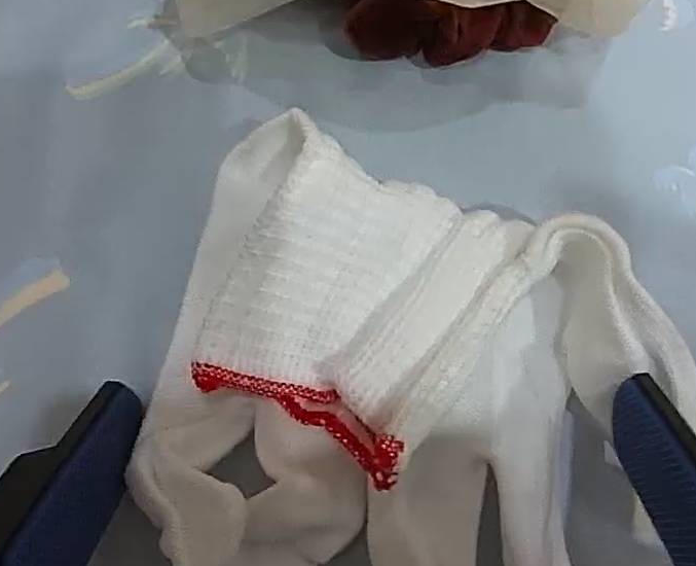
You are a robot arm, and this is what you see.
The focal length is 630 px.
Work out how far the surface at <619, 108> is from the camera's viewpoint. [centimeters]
Around 16.3 cm
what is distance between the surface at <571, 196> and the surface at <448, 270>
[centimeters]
Around 5.1 cm
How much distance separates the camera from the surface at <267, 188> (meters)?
Around 0.117 m
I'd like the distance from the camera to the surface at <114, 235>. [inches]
Around 5.1 in
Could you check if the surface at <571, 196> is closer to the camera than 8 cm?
No
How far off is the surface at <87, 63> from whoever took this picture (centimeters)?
Around 14.5 cm
